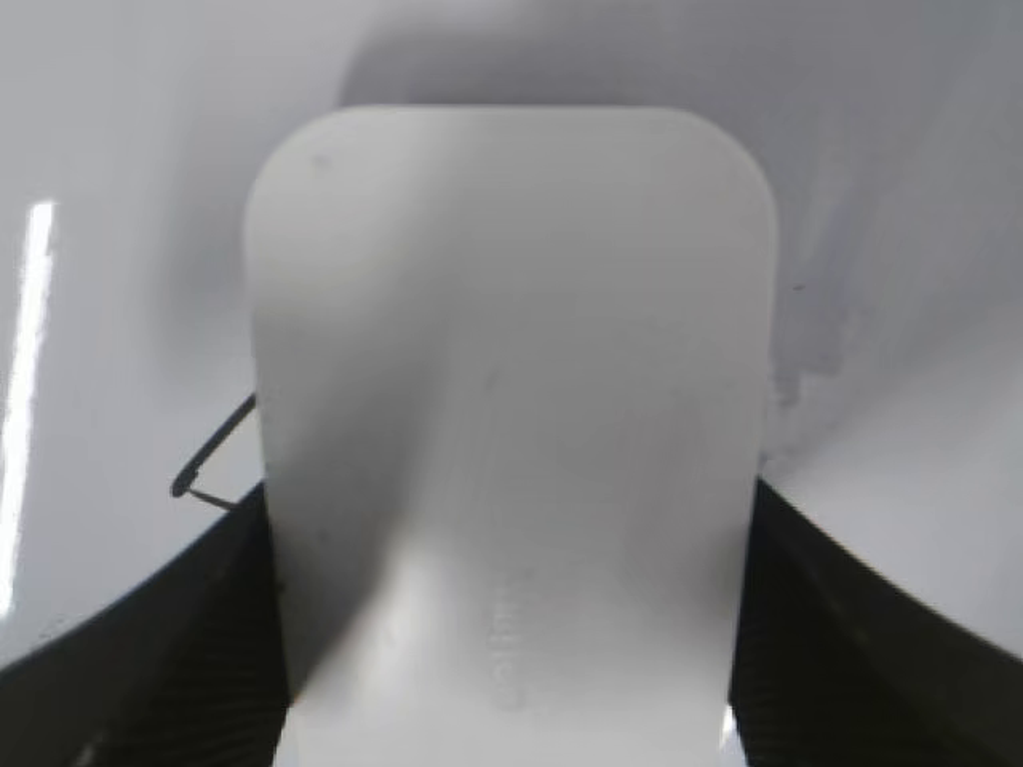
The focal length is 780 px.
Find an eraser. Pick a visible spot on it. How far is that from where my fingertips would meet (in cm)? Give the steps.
Where the fingertips would meet: pixel (507, 518), depth ≈ 12.1 cm
Eraser: pixel (513, 400), depth ≈ 9.6 cm
Forward = object depth - fingertip depth = 9.6 - 12.1 = -2.5 cm
Right of the fingertips ≈ 0.1 cm
Down from the fingertips ≈ -2.0 cm
Total distance = √(forward² + right² + down²) = √((-2.5)² + 0.1² + (-2.0)²) = 3.2 cm
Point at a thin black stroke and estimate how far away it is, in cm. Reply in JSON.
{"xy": [205, 454], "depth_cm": 16.9}
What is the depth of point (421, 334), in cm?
9.3
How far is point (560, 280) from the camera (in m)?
0.092
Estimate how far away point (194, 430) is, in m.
0.167
